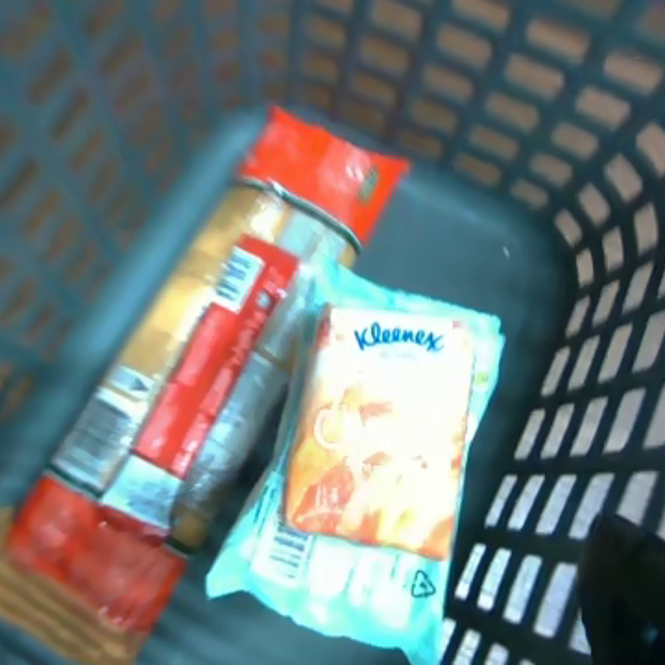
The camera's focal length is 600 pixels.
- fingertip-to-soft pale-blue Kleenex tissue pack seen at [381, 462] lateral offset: Right 41 millimeters.
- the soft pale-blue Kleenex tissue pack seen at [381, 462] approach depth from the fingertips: 80 millimeters.
